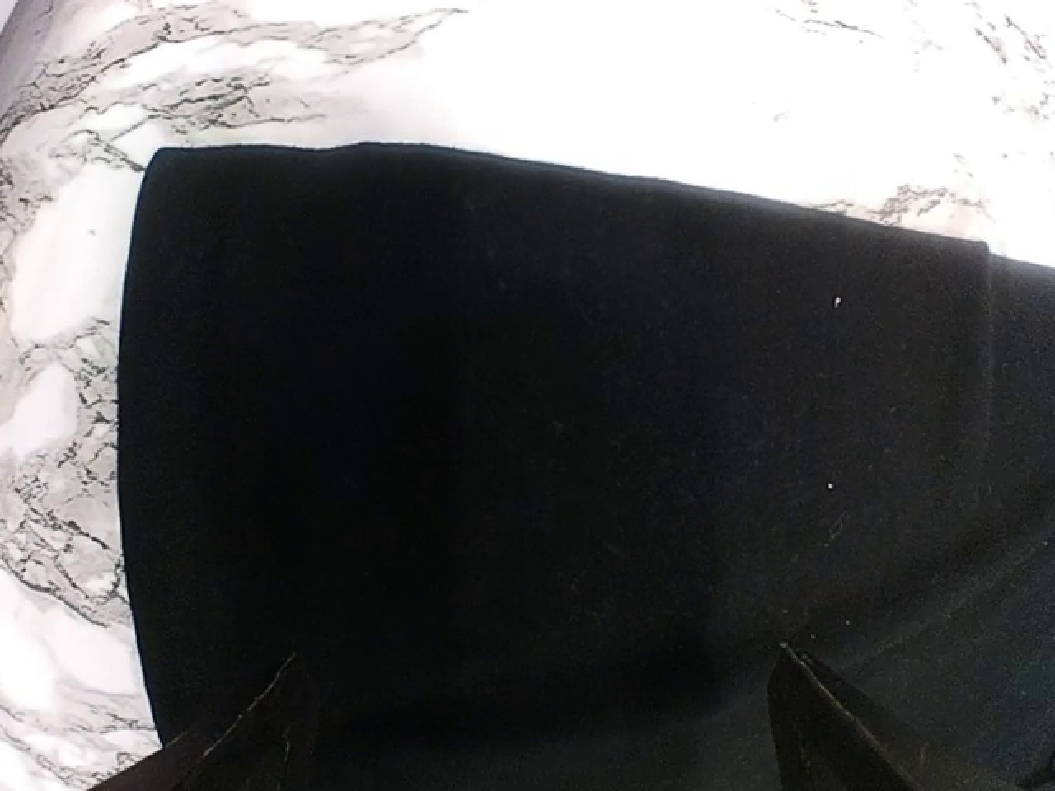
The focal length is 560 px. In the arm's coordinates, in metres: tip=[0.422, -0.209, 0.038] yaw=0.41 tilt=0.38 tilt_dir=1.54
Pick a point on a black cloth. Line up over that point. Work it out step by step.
Black cloth: at (521, 444)
Spot straight below the gripper: (525, 637)
Error right in the picture ≈ -0.001 m
Error up in the picture ≈ 0.044 m
Picture right, in the arm's axes = (cos(yaw), sin(yaw)) = (cos(0.41), sin(0.41)) = (0.917, 0.399)
Picture up, in the arm's axes = (-sin(yaw), cos(yaw)) = (-0.399, 0.917)
Move = error right × picture right + error up × picture up = -0.001 × (0.917, 0.399) + 0.044 × (-0.399, 0.917) = (-0.018, 0.040) m
New position = tip + move = (0.422, -0.209) + (-0.018, 0.040) = (0.404, -0.169) m
Distance to move = √((-0.018)² + 0.040²) = 0.044 m
Lined up already (within 0.02 m)? 0.044 ≥ 0.02, so no
